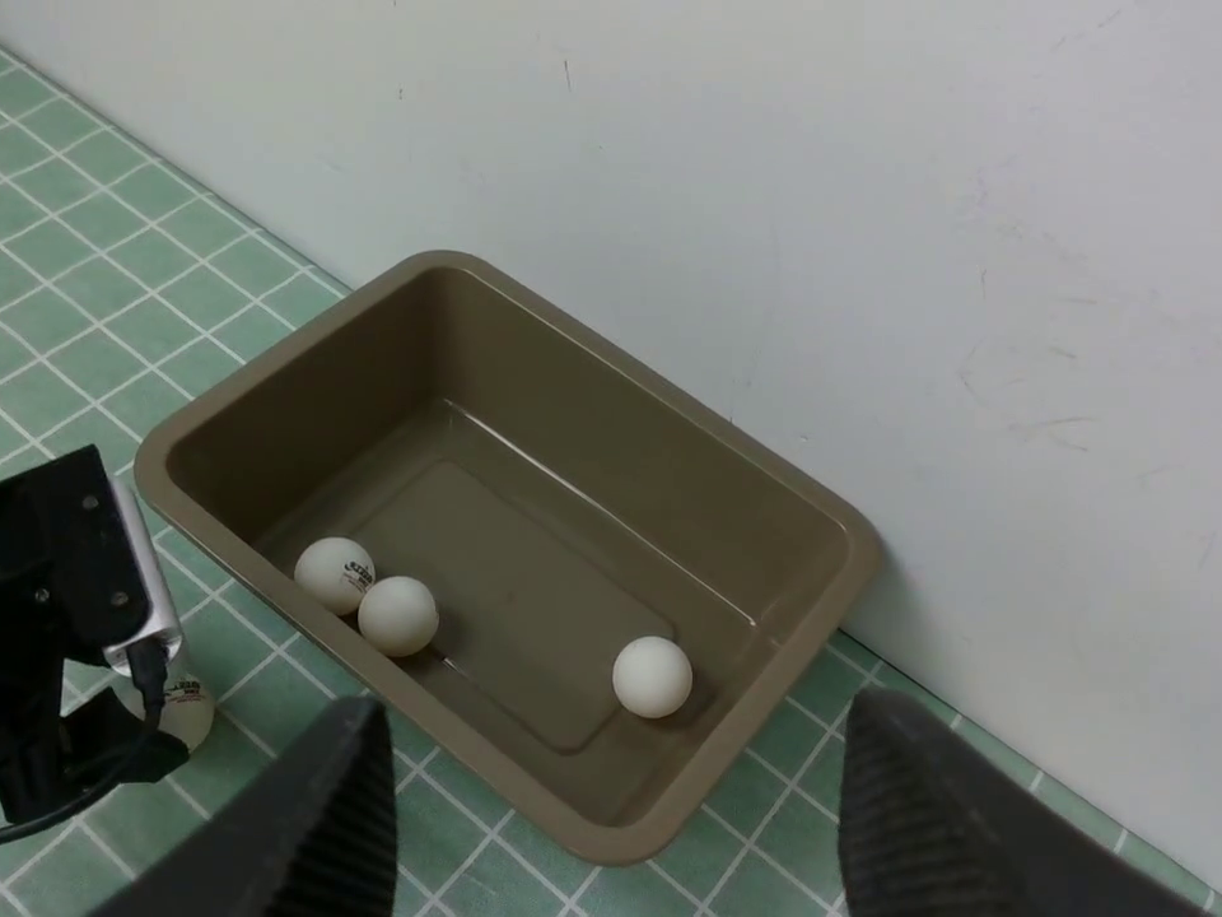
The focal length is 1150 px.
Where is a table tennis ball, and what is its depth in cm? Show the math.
Position in the image: (652, 676)
Edges: (652, 636), (652, 717)
Size in the image = 717 - 636 = 81 px
Real size: about 4.0 cm
Distance from the camera = focal length * real size / size in the image = 1150 * 4.0 / 81 = 56.8 cm
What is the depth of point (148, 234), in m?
0.749
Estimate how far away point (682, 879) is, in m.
0.544
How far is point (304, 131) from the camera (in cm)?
68.0
